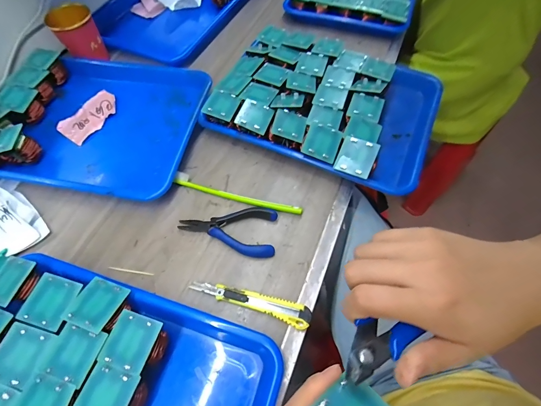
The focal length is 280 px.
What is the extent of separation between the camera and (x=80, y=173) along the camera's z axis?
412mm

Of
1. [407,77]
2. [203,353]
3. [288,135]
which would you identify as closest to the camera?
[203,353]

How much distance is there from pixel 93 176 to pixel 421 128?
49.1 centimetres

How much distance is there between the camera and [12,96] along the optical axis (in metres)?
0.437

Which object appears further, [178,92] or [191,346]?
[178,92]

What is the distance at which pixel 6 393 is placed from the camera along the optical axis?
24.8cm

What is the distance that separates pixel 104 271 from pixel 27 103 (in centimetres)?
30.9

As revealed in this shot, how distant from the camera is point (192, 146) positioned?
0.434 metres

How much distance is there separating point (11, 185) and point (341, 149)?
18.82 inches

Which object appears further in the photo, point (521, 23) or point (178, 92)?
point (521, 23)

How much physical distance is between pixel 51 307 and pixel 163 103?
13.34 inches

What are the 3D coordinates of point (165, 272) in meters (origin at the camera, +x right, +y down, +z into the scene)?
(-0.129, 0.085, 0.345)

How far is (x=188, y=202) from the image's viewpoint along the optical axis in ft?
1.276

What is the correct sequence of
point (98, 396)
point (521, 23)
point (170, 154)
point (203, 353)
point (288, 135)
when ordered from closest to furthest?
point (98, 396)
point (203, 353)
point (288, 135)
point (170, 154)
point (521, 23)

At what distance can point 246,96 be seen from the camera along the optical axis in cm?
41.6

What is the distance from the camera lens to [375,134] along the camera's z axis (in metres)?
0.380

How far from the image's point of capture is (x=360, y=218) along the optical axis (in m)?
0.438

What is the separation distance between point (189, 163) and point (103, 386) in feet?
0.921

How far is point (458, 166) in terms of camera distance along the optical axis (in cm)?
131.7

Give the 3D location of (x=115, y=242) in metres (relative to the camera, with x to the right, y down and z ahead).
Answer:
(-0.203, 0.051, 0.368)

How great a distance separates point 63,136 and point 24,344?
31.9 centimetres

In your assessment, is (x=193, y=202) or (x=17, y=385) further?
(x=193, y=202)

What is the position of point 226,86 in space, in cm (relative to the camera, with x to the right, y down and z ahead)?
(-6.7, -17.6, 42.5)
